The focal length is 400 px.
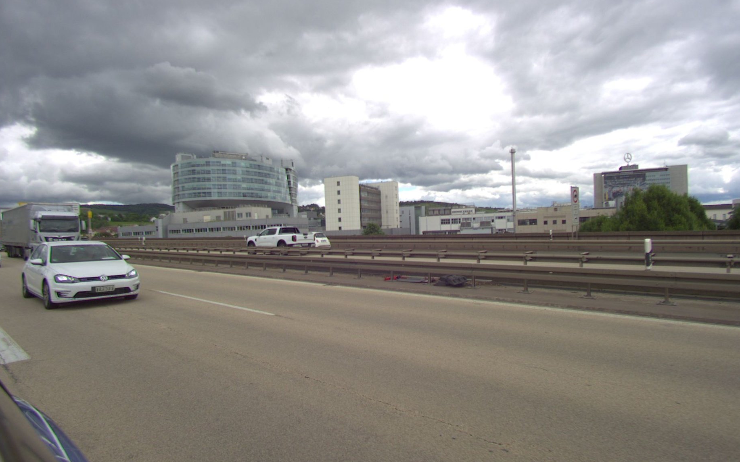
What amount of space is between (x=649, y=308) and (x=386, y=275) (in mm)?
7162

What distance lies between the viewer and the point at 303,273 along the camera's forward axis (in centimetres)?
1443

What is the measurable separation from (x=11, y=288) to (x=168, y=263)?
30.6 feet

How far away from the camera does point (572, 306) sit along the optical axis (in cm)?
781

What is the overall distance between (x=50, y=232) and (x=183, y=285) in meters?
22.5

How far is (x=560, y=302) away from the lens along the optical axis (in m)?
7.98

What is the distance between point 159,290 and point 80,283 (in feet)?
6.66

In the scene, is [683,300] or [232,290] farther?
[232,290]

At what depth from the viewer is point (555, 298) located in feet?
27.2

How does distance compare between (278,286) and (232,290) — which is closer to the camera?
(232,290)

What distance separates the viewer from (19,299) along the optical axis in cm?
1012

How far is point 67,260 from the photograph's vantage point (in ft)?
33.3

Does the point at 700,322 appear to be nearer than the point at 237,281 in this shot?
Yes

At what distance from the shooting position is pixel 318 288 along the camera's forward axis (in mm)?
11230

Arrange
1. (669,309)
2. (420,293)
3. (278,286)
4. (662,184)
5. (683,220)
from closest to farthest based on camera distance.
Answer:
1. (669,309)
2. (420,293)
3. (278,286)
4. (683,220)
5. (662,184)

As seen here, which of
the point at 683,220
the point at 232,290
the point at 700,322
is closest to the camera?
the point at 700,322

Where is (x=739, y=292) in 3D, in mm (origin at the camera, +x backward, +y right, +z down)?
(-7347, 6756, 1101)

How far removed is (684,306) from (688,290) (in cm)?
94

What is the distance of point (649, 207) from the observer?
28.1 m

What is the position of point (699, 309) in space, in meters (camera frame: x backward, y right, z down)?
(-6.83, 5.59, 1.30)

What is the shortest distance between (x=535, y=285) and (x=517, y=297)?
51.4 inches

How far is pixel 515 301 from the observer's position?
27.9 feet

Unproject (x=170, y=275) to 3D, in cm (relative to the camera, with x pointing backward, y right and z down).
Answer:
(-1597, -793, 172)
